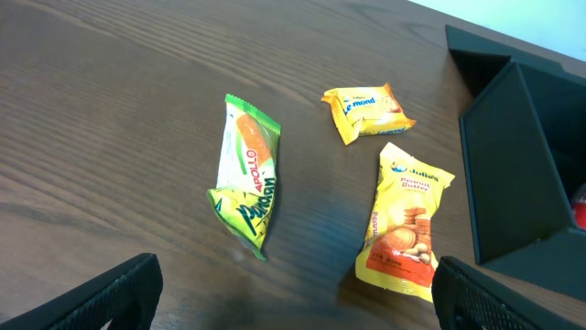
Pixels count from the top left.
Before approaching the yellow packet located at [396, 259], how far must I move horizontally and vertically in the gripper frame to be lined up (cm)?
6.8 cm to the right, then 7.2 cm down

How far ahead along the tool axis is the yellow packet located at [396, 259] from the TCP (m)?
0.080 m

